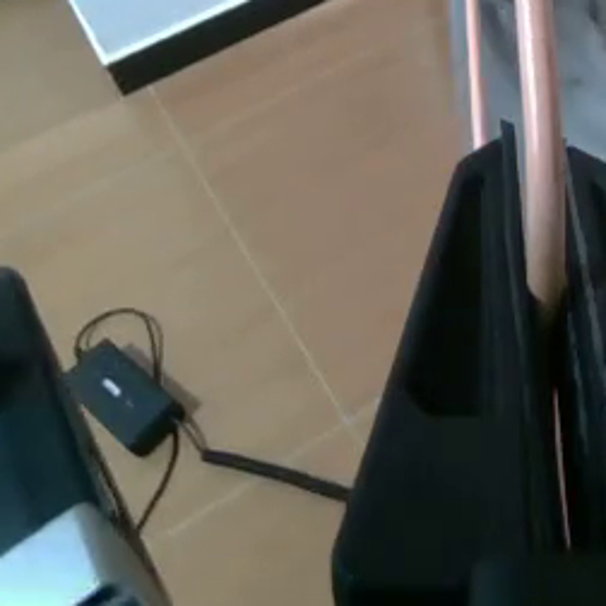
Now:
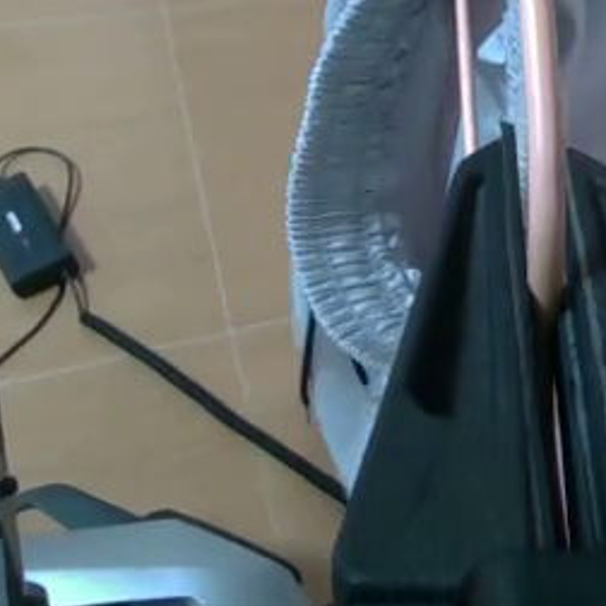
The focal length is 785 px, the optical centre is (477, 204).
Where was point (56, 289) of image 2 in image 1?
[171, 438]
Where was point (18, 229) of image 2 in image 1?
[117, 393]
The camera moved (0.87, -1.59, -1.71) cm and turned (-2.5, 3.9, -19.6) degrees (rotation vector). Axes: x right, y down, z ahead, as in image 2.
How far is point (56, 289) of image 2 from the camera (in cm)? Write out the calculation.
Match in image 1: (171, 438)
Lens distortion: small
Corrected for the turn = (171, 438) rotated by (2.5, -3.9, 19.6) degrees = (54, 281)
Shift in y = 281 - 289 = -8 px, too small to triangulate
Depth ≈ 118.4 cm
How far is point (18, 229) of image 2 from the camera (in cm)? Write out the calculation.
Match in image 1: (117, 393)
Lens distortion: too large to triangulate
Depth ≈ 118.6 cm
